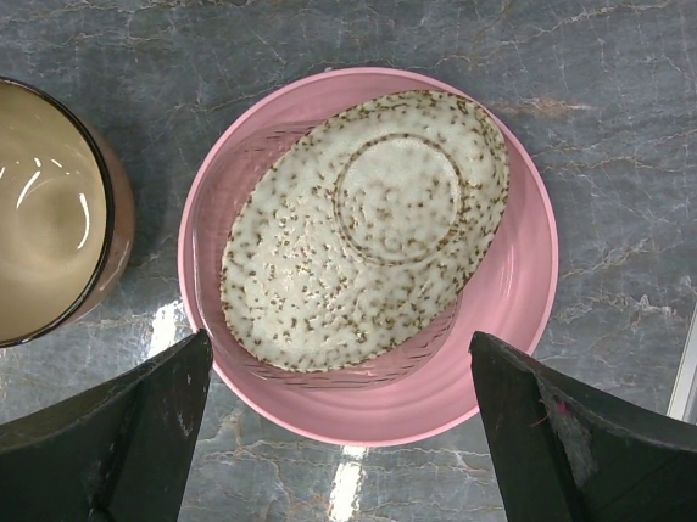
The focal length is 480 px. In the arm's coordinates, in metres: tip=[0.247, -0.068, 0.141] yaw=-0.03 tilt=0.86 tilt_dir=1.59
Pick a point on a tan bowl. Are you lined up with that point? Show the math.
Tan bowl: pixel (46, 206)
Spot straight below the gripper: (354, 317)
Offset right in the image ≈ -0.178 m
Offset up in the image ≈ 0.065 m
Image right, in the arm's axes = (cos(yaw), sin(yaw)) = (cos(-0.03), sin(-0.03)) = (1.000, -0.030)
Image up, in the arm's axes = (-sin(yaw), cos(yaw)) = (0.030, 1.000)
Move = offset right · image right + offset up · image up = -0.178 · (1.000, -0.030) + 0.065 · (0.030, 1.000) = (-0.176, 0.070) m
New position = tip + move = (0.247, -0.068) + (-0.176, 0.070) = (0.071, 0.002) m
Distance to move = √((-0.176)² + 0.070²) = 0.189 m
Lined up (within 0.02 m)? 0.189 ≥ 0.02, so no
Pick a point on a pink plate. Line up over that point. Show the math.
Pink plate: pixel (509, 295)
Spot straight below the gripper: (354, 317)
Offset right in the image ≈ 0.087 m
Offset up in the image ≈ 0.011 m
Image right, in the arm's axes = (cos(yaw), sin(yaw)) = (cos(-0.03), sin(-0.03)) = (1.000, -0.030)
Image up, in the arm's axes = (-sin(yaw), cos(yaw)) = (0.030, 1.000)
Move = offset right · image right + offset up · image up = 0.087 · (1.000, -0.030) + 0.011 · (0.030, 1.000) = (0.087, 0.008) m
New position = tip + move = (0.247, -0.068) + (0.087, 0.008) = (0.334, -0.060) m
Distance to move = √(0.087² + 0.008²) = 0.087 m
Lined up before moving (within 0.02 m)? 0.087 ≥ 0.02, so no
